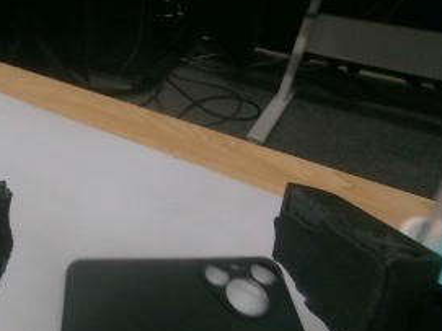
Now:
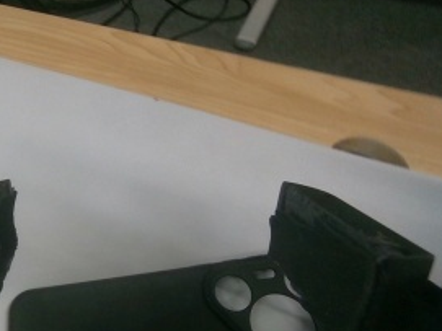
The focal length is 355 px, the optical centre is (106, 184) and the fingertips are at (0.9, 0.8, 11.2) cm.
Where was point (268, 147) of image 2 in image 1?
[251, 196]
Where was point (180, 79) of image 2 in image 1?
[194, 148]
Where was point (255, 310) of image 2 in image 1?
[230, 286]
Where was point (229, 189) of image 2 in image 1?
[222, 218]
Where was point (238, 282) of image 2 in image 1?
[221, 269]
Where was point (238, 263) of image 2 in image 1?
[222, 258]
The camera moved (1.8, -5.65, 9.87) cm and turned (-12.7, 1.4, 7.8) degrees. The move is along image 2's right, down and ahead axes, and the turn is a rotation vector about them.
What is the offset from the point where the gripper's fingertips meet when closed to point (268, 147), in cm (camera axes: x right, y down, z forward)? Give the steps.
In image 1: (251, 196)
Lens distortion: small
Corrected for the turn = (251, 196) rotated by (12.7, -1.4, -7.8) degrees = (239, 97)
Shift in y = 97 - 147 = -50 px
Pixels from centre = 97 - 184 = -87 px
Depth = (focal length · move down - pixels from centre · move ahead) / shift = (355 · (-5.65) - (-87) · 9.87) / (-50) = (-2005.75 - (-858.69)) / (-50) = -1147.06 / (-50) = 22.9 cm
Right of the camera = (x - centre x) · depth / focal length = (268 - 106) · 22.9 / 355 = 10.5 cm
Down from the camera = (y - centre y) · depth / focal length = (147 - 184) · 22.9 / 355 = -2.4 cm
Offset = (right, down, depth) - fingertips = (10.5, -2.4, 22.9) - (0.9, 0.8, 11.2) = (9.6, -3.2, 11.7) cm
Between the fingers? no
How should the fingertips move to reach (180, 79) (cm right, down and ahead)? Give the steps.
In image 1: (194, 148)
Lens distortion: small
Corrected for the turn = (194, 148) rotated by (12.7, -1.4, -7.8) degrees = (178, 54)
Shift in y = 54 - 79 = -25 px
Pixels from centre = 54 - 184 = -130 px
Depth = (focal length · move down - pixels from centre · move ahead) / shift = (355 · (-5.65) - (-130) · 9.87) / (-25) = (-2005.75 - (-1283.1)) / (-25) = -722.65 / (-25) = 28.9 cm
Right of the camera = (x - centre x) · depth / focal length = (180 - 106) · 28.9 / 355 = 6.0 cm
Down from the camera = (y - centre y) · depth / focal length = (79 - 184) · 28.9 / 355 = -8.5 cm
Offset = (right, down, depth) - fingertips = (6.0, -8.5, 28.9) - (0.9, 0.8, 11.2) = (5.1, -9.3, 17.7) cm
Between the fingers? no
